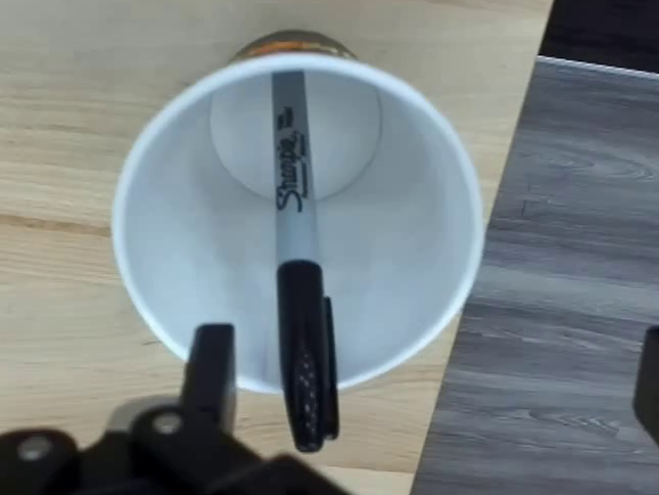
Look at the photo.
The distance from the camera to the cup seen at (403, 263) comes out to 22.0 centimetres.
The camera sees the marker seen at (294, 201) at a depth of 20.7 centimetres.
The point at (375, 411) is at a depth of 34.0 centimetres.
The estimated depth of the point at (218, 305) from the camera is 21.2 centimetres.
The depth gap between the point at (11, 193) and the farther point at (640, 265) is 108.7 centimetres.
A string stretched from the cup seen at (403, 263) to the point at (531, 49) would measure 10.4 centimetres.
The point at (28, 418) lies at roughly 33.2 centimetres from the camera.
